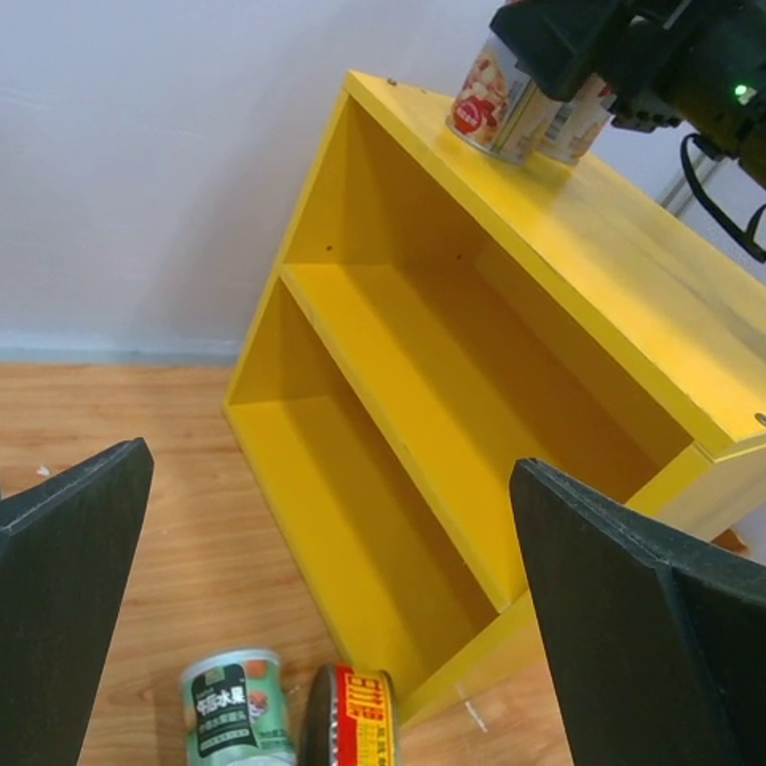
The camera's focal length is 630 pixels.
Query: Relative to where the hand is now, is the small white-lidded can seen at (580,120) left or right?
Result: Pretty sure it's right.
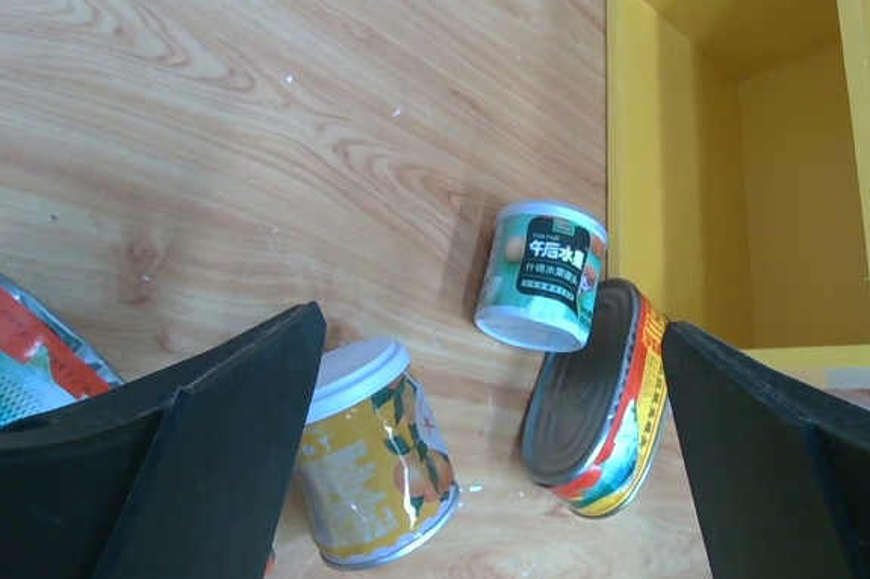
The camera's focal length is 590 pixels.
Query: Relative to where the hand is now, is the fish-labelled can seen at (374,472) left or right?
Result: Pretty sure it's left.
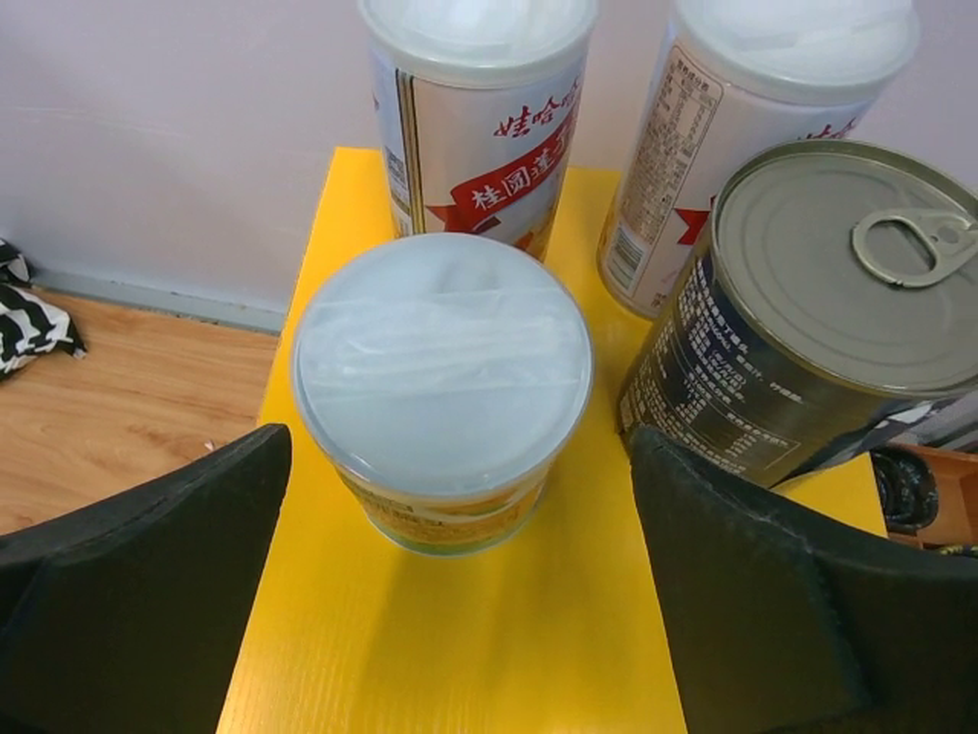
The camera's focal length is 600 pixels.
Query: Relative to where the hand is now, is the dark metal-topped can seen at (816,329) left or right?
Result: Pretty sure it's right.
